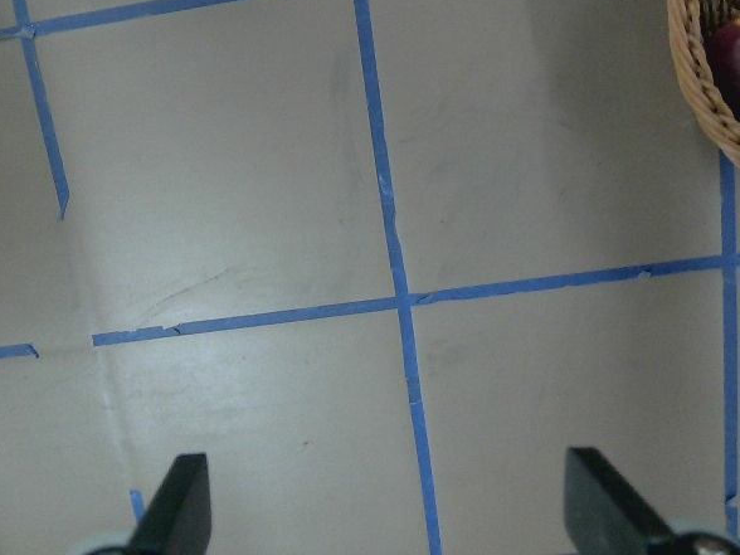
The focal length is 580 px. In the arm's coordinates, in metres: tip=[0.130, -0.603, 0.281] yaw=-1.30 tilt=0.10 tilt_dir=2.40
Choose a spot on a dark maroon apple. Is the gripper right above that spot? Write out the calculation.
Dark maroon apple: pixel (721, 48)
Going straight down, the gripper lands at: (388, 275)
Offset right in the image ≈ 0.210 m
Offset up in the image ≈ 0.152 m
Image right, in the arm's axes = (cos(yaw), sin(yaw)) = (cos(-1.30), sin(-1.30)) = (0.267, -0.964)
Image up, in the arm's axes = (-sin(yaw), cos(yaw)) = (0.964, 0.267)
Move = offset right · image right + offset up · image up = 0.210 · (0.267, -0.964) + 0.152 · (0.964, 0.267) = (0.203, -0.162) m
New position = tip + move = (0.130, -0.603) + (0.203, -0.162) = (0.333, -0.765) m
Distance to move = √(0.203² + (-0.162)²) = 0.260 m
Lined up (within 0.02 m)? 0.260 ≥ 0.02, so no
